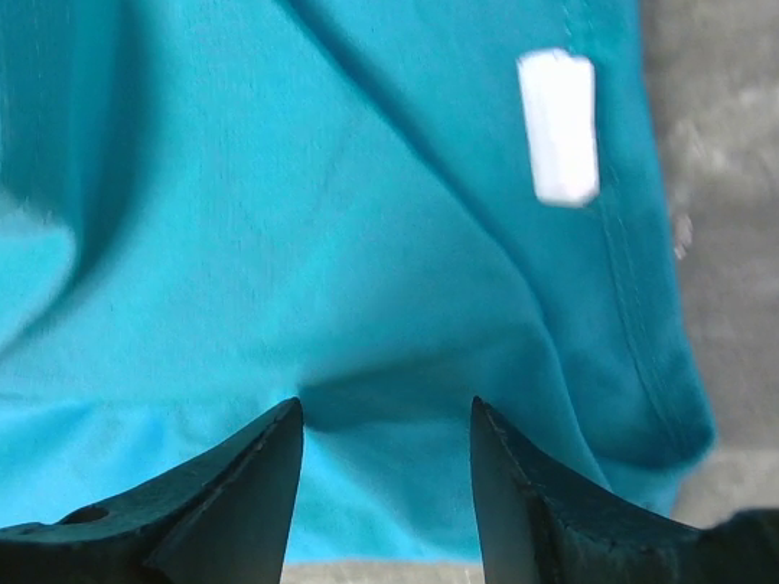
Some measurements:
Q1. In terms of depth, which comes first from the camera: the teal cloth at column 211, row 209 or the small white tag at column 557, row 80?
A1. the small white tag

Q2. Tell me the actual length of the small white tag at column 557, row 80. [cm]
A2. about 3.0 cm

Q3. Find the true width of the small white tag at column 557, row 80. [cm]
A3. about 1.3 cm

